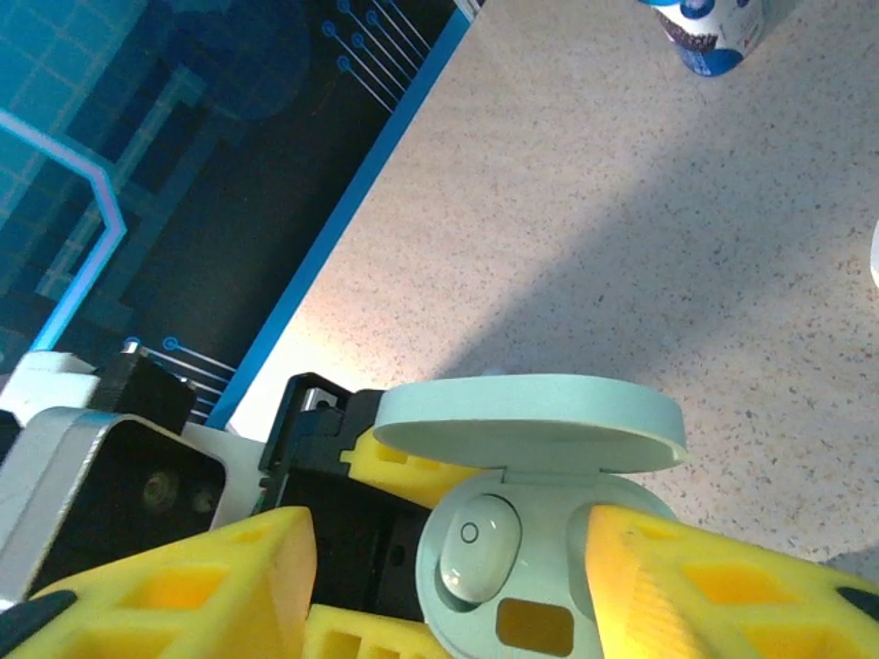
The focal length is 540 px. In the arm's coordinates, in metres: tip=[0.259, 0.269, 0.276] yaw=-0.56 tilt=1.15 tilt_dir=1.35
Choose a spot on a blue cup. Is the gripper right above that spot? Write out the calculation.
Blue cup: at (708, 26)
Spot straight below the gripper: (510, 554)
Gap right in the image ≈ 0.091 m
Gap up in the image ≈ 0.380 m
Image right, in the arm's axes = (cos(yaw), sin(yaw)) = (cos(-0.56), sin(-0.56)) = (0.847, -0.531)
Image up, in the arm's axes = (-sin(yaw), cos(yaw)) = (0.531, 0.847)
Move = gap right * image right + gap up * image up = 0.091 * (0.847, -0.531) + 0.380 * (0.531, 0.847) = (0.279, 0.274) m
Goal = tip + move = (0.259, 0.269) + (0.279, 0.274) = (0.538, 0.543) m
Length of the move = sqrt(0.279^2 + 0.274^2) = 0.391 m
Lined up (within 0.02 m)? 0.391 >= 0.02, so no
